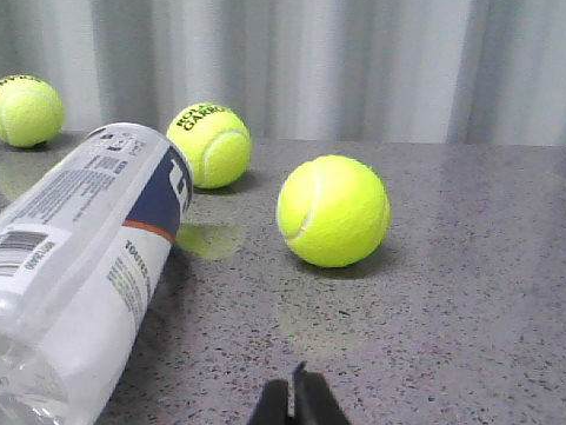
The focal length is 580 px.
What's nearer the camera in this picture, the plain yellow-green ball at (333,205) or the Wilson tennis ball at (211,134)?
The plain yellow-green ball.
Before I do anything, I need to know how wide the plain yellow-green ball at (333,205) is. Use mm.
65 millimeters.
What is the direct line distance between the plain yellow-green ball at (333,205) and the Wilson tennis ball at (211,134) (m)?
0.156 meters.
